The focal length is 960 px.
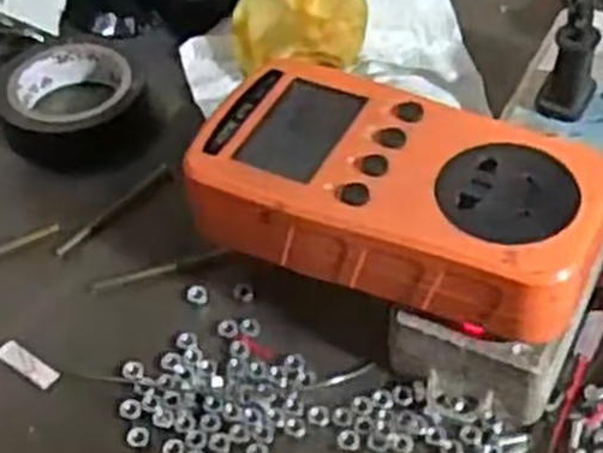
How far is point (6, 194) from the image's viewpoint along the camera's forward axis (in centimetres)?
38.0

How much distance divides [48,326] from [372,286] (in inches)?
4.71

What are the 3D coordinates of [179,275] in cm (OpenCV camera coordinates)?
(-4.5, 1.8, 35.0)

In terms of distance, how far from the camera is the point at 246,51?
41.3 centimetres

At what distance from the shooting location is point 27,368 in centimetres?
32.5

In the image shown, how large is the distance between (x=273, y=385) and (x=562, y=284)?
0.342 feet

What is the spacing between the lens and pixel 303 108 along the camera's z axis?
315 mm

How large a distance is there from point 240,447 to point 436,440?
0.204 ft

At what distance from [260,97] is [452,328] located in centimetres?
9.9

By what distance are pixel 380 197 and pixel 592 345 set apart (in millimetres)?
97

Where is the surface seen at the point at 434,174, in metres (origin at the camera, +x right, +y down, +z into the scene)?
(0.040, -0.016, 0.290)

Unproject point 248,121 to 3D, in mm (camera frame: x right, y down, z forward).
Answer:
(-17, -34, 312)

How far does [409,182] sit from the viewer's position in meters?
0.29

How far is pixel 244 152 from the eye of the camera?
0.993 ft

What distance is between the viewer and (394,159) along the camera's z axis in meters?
0.30

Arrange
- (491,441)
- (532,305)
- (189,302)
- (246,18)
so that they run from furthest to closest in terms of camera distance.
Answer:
(246,18)
(189,302)
(491,441)
(532,305)

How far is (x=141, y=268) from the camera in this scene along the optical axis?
0.35 meters

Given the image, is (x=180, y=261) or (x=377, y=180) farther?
(x=180, y=261)

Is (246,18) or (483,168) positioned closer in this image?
(483,168)

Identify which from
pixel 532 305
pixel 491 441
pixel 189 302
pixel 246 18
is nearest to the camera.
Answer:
pixel 532 305

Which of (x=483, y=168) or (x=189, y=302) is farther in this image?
(x=189, y=302)

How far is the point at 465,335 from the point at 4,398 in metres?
0.15

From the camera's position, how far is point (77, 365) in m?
0.33
